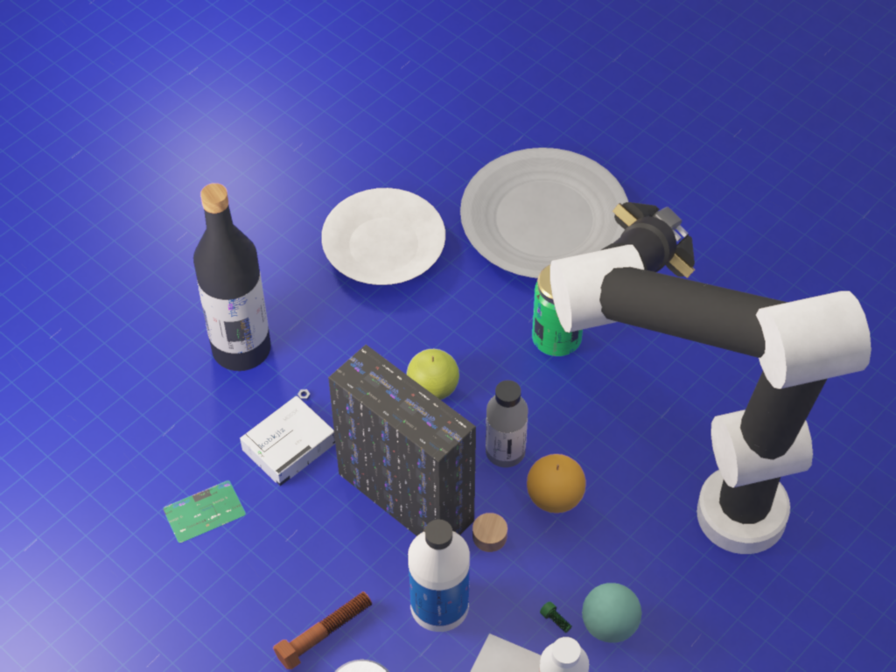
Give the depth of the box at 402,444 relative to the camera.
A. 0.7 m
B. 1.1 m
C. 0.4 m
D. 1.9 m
D
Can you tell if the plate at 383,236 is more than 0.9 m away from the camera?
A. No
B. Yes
B
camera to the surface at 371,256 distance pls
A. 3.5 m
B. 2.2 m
B
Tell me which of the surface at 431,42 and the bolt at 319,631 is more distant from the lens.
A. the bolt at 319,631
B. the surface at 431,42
B
